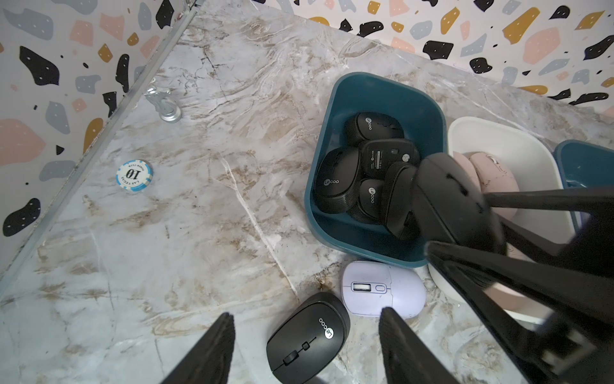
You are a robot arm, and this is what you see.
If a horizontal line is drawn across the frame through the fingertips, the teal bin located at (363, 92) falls above it.
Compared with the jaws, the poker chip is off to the left.
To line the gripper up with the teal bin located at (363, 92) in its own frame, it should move 3.6 inches right and 3.0 inches up.
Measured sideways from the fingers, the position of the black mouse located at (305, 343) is 0.1 inches right.
